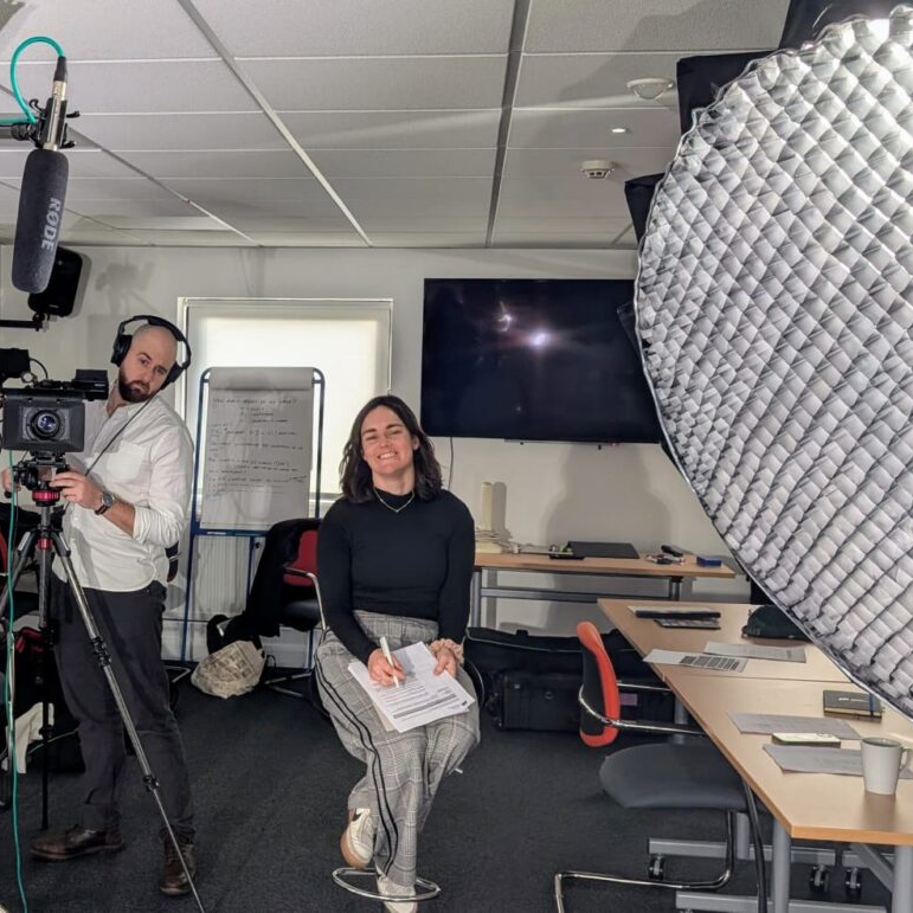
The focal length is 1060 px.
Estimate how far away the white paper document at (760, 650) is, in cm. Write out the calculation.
Edge pixels: (705, 648), (806, 655)
True size: about 30.7 cm
Size in the image = sqrt((806 - 705)^2 + (655 - 648)^2) = 101 px
Distance from the camera = focal length * true size / size in the image = 1060 * 30.7 / 101 = 322.2 cm
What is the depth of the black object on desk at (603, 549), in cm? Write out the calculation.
Edge pixels: (570, 549), (637, 551)
True size: about 33.3 cm
Size in the image = sqrt((637 - 570)^2 + (551 - 549)^2) = 67 px
Distance from the camera = focal length * true size / size in the image = 1060 * 33.3 / 67 = 526.8 cm
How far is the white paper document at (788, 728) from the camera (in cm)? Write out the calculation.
Edge pixels: (735, 727), (858, 733)
True size: about 28.4 cm
Size in the image = sqrt((858 - 735)^2 + (733 - 727)^2) = 123 px
Distance from the camera = focal length * true size / size in the image = 1060 * 28.4 / 123 = 244.7 cm
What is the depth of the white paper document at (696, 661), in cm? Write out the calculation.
Edge pixels: (647, 655), (745, 666)
True size: about 28.7 cm
Size in the image = sqrt((745 - 647)^2 + (666 - 655)^2) = 99 px
Distance from the camera = focal length * true size / size in the image = 1060 * 28.7 / 99 = 307.3 cm
